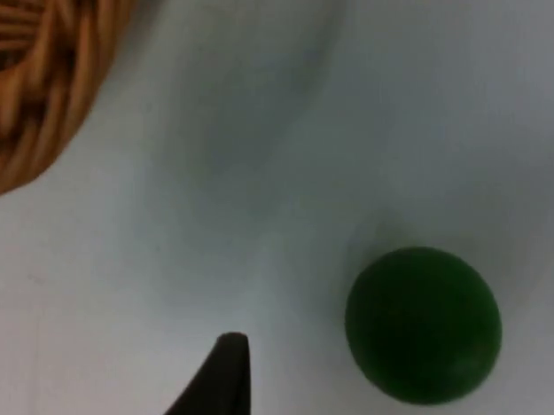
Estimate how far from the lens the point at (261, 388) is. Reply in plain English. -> Relative to the camera, the point at (261, 388) sits at a depth of 17.1 centimetres.
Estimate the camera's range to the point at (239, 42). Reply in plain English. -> Looking through the camera, the point at (239, 42) is about 16.1 centimetres away.
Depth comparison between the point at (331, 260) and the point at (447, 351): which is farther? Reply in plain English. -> Ranking the point at (331, 260) and the point at (447, 351) by depth, the farther comes out as the point at (331, 260).
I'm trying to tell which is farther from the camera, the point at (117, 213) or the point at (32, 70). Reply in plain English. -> Comparing the point at (32, 70) and the point at (117, 213), the more distant object is the point at (117, 213).
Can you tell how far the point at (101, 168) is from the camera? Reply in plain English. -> The z-distance from the camera to the point at (101, 168) is 16.0 centimetres.
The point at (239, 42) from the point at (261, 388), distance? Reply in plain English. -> Going straight from the point at (239, 42) to the point at (261, 388) covers 10.7 centimetres.
